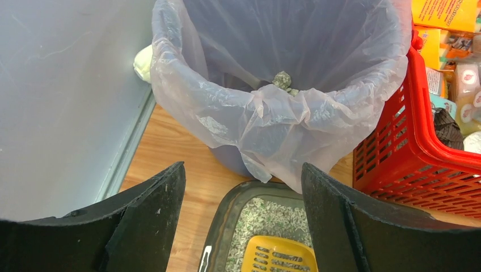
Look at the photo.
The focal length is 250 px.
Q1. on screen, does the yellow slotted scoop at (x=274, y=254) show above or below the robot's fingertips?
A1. below

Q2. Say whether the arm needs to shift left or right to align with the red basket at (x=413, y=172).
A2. right

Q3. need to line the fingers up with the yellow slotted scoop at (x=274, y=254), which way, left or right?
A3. right

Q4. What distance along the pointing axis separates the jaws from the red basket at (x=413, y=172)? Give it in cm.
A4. 6.9

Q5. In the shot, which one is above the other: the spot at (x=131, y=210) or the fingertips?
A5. the fingertips

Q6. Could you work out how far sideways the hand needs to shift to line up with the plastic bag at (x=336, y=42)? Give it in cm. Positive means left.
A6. -12.7

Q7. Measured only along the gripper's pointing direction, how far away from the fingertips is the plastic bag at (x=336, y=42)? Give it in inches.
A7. 9.2

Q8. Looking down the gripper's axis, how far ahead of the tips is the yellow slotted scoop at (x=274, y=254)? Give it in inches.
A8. 0.6

